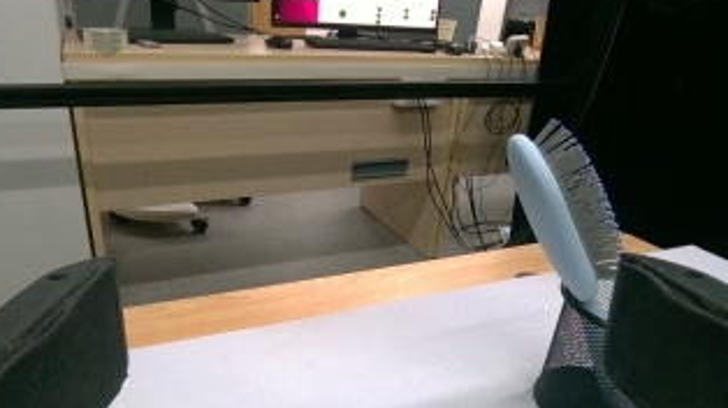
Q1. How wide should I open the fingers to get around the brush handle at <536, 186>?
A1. about 23 millimetres

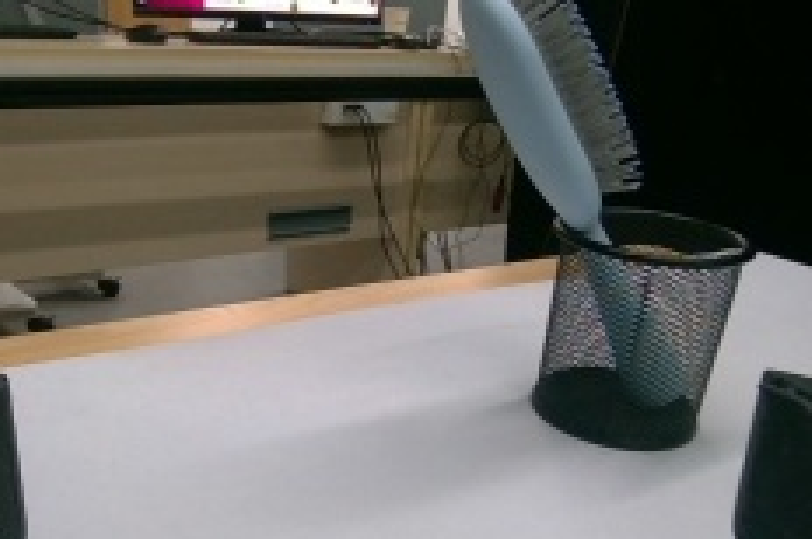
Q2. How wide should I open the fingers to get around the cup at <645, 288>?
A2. about 75 millimetres

